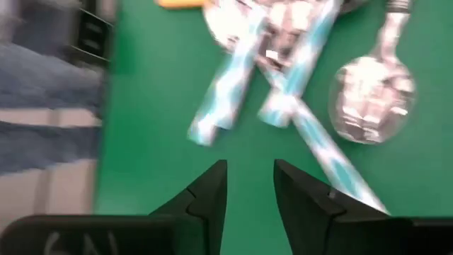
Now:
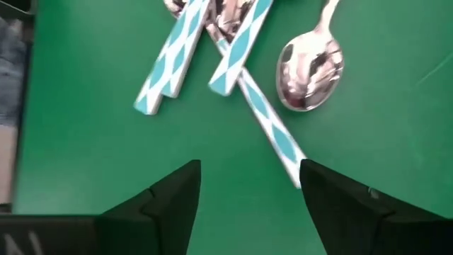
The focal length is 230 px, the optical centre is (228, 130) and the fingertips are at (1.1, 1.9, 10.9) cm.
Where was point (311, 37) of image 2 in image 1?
[369, 61]
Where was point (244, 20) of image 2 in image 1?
[296, 50]
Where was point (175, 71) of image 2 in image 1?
[229, 103]
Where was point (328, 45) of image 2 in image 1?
[392, 71]
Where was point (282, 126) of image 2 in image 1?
[340, 156]
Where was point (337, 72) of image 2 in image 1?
[407, 101]
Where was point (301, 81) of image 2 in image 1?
[360, 109]
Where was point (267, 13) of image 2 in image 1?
[323, 44]
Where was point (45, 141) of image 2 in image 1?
[117, 168]
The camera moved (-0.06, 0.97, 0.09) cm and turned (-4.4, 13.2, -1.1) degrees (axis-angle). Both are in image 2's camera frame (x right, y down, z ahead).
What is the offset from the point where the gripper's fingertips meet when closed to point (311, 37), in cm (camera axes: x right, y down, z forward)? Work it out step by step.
Same point in image 1: (369, 61)
Lens distortion: small
With the camera's turn undone = (369, 61) rotated by (4.4, -13.2, 1.1) degrees = (308, 52)
Parallax in y = 52 - 37 = 15 px
Pixels from centre = 52 - 130 = -78 px
Depth = (focal length * move down - pixels from centre * move ahead) / parallax = (230 * 0.97 - (-78) * 0.09) / 15 = (223.1 - (-7.02)) / 15 = 230.12 / 15 = 15.3 cm
Right of the camera = (x - centre x) * depth / focal length = (311 - 228) * 15.3 / 230 = 5.5 cm
Down from the camera = (y - centre y) * depth / focal length = (37 - 130) * 15.3 / 230 = -6.2 cm
From the fingertips = (right, down, depth) - fingertips = (5.5, -6.2, 15.3) - (1.1, 1.9, 10.9) = (4.4, -8.1, 4.4) cm
Between the fingers? no
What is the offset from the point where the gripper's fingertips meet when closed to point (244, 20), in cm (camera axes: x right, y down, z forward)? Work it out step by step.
Same point in image 1: (296, 50)
Lens distortion: small
With the camera's turn undone = (296, 50) rotated by (4.4, -13.2, 1.1) degrees = (244, 34)
Parallax in y = 34 - 20 = 14 px
Pixels from centre = 34 - 130 = -96 px
Depth = (focal length * move down - pixels from centre * move ahead) / parallax = (230 * 0.97 - (-96) * 0.09) / 14 = (223.1 - (-8.64)) / 14 = 231.74 / 14 = 16.6 cm
Right of the camera = (x - centre x) * depth / focal length = (244 - 228) * 16.6 / 230 = 1.2 cm
Down from the camera = (y - centre y) * depth / focal length = (20 - 130) * 16.6 / 230 = -7.9 cm
From the fingertips = (right, down, depth) - fingertips = (1.2, -7.9, 16.6) - (1.1, 1.9, 10.9) = (0.1, -9.8, 5.7) cm
Between the fingers? no
